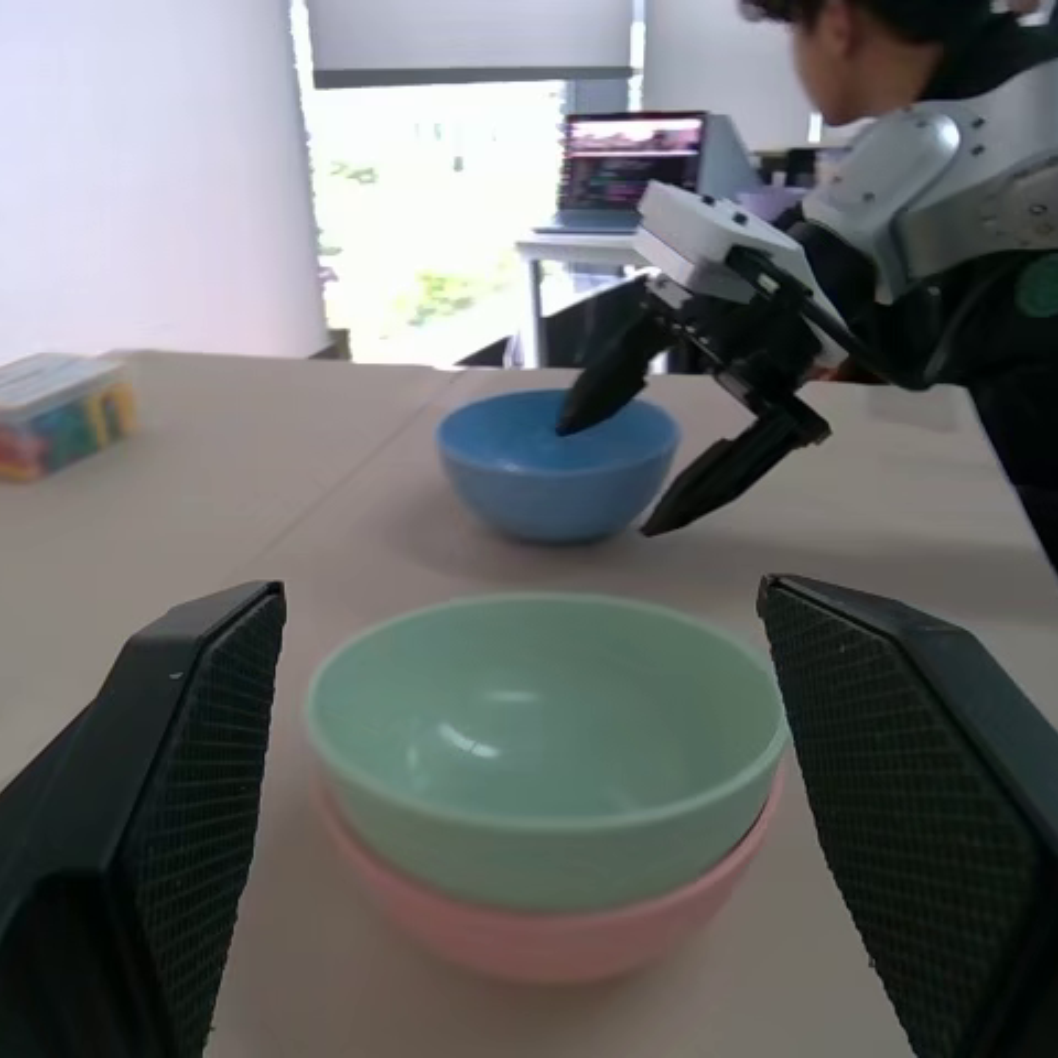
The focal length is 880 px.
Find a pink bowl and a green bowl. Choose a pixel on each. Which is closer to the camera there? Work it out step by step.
Pink bowl: at (534, 948), depth: about 20.6 cm
Green bowl: at (534, 750), depth: about 30.9 cm
Depths: 20.6 < 30.9
Answer: pink bowl
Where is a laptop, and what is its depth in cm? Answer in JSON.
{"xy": [662, 155], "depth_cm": 160.4}
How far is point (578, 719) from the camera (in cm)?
30.7
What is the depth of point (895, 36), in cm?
83.7
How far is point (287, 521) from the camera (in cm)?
52.4
